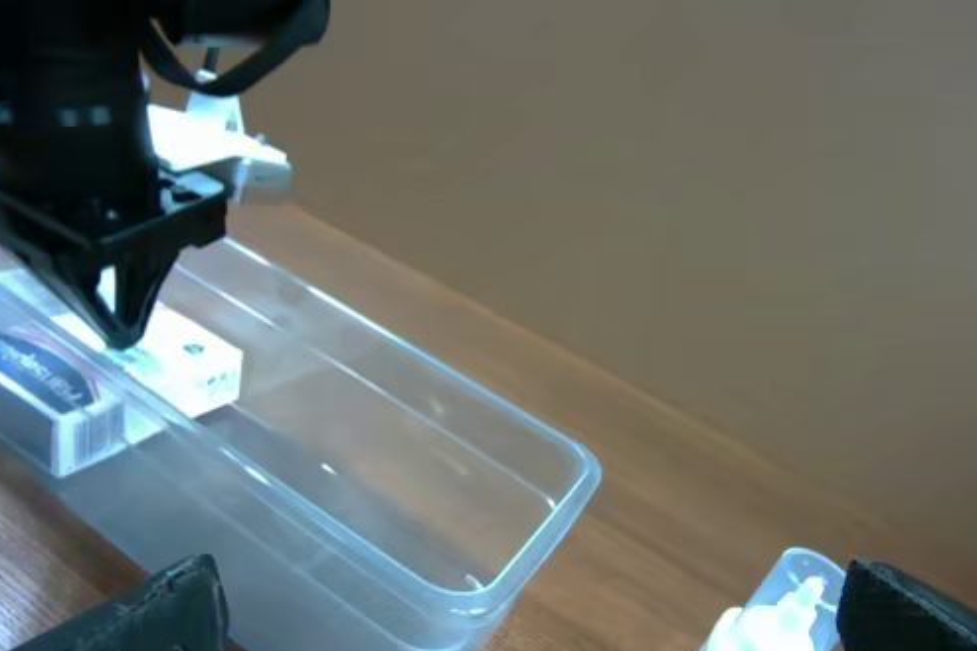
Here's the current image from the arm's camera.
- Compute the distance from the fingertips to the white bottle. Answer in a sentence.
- Distance is 16.1 cm.
